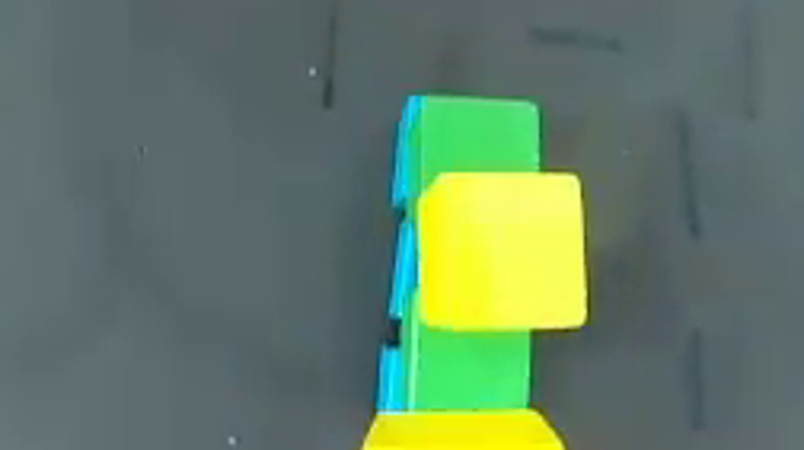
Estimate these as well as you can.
1. How wide does the yellow cube at 499,234 measure? (Unit: centimetres) Round it.
Approximately 3 centimeters.
2. Work out how far the yellow cube at 499,234 is from the camera's viewpoint. (Unit: centimetres) Round it.
Approximately 13 centimeters.
